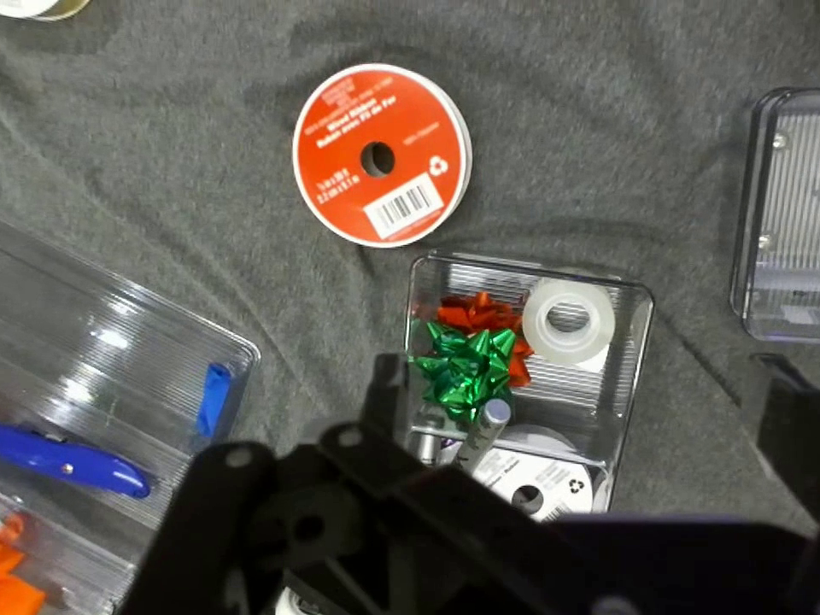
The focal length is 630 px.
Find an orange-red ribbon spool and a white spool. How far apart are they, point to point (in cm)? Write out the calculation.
Orange-red ribbon spool: at (394, 141), depth ≈ 34.8 cm
White spool: at (560, 487), depth ≈ 38.0 cm
Difference across the image ≈ 22.4 cm
Depth difference = 38.0 − 34.8 = 3.2 cm
Total distance = √(difference across the image² + depth difference²) = √(22.4² + 3.2²) = 22.6 cm
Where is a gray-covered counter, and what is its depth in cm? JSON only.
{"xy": [172, 128], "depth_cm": 39.4}
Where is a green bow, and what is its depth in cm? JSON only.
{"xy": [466, 368], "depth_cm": 35.8}
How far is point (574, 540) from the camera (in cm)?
8.3
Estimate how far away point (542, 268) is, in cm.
37.7
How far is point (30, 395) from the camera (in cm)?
48.2
